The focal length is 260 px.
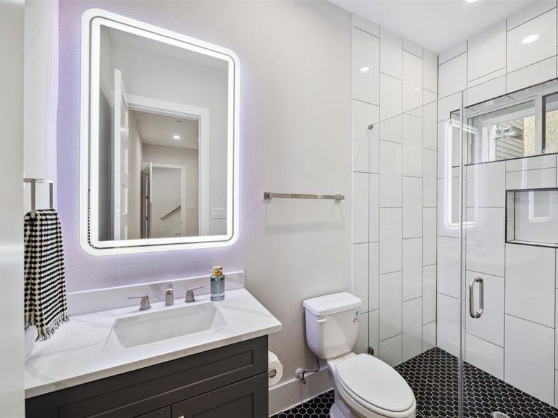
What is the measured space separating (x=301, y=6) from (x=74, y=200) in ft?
5.80

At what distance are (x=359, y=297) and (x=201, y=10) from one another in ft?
6.85

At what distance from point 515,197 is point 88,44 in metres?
2.56

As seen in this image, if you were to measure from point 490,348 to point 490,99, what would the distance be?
1.81 meters

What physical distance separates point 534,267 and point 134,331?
2.34 metres

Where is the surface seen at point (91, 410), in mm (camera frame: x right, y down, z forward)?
(-569, 617, 821)

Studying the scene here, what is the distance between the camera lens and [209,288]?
4.72 feet

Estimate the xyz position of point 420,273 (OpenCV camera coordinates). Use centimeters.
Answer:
(105, 48, 187)

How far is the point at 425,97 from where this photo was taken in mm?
2271

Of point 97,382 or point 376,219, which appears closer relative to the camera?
point 97,382

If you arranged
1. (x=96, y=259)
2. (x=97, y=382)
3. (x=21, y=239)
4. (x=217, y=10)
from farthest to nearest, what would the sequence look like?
(x=217, y=10) > (x=96, y=259) > (x=97, y=382) > (x=21, y=239)

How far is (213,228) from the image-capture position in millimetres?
1485

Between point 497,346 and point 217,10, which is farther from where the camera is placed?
point 497,346

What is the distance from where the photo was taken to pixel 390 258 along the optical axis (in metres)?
1.92

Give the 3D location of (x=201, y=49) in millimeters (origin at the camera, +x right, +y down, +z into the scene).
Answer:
(-423, -877, 1450)

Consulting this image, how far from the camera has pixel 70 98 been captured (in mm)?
1192

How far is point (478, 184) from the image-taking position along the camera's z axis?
1695 mm

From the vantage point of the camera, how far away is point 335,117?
1.84 m

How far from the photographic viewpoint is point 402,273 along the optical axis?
1901 millimetres

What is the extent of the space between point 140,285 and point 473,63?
9.42 ft

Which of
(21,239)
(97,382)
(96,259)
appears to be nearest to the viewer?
(21,239)

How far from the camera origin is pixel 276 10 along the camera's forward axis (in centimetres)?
164

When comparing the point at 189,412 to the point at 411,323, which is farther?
the point at 411,323
